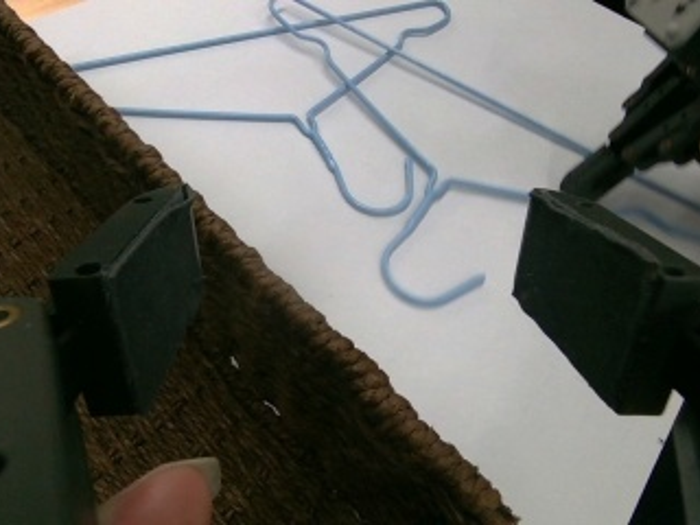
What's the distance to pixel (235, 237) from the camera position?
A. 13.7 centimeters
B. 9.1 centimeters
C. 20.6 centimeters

A

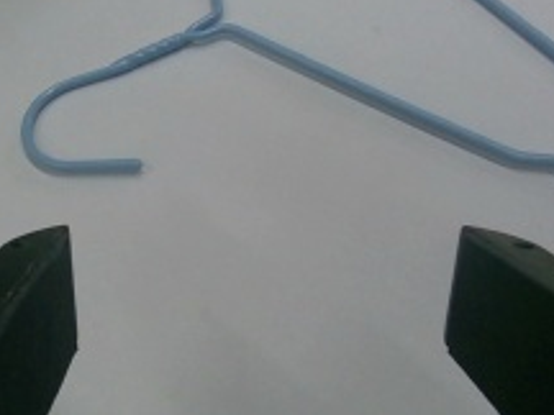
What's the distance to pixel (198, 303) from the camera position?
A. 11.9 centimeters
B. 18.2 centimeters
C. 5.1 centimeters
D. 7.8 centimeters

B

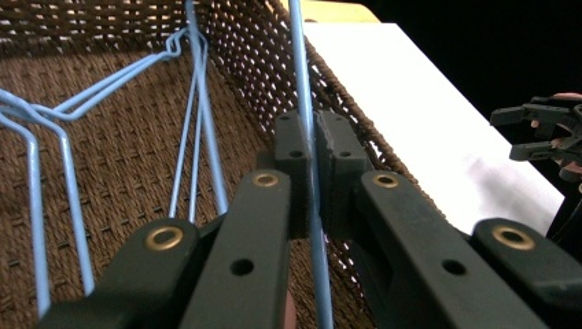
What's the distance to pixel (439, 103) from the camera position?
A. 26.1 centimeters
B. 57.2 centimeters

B

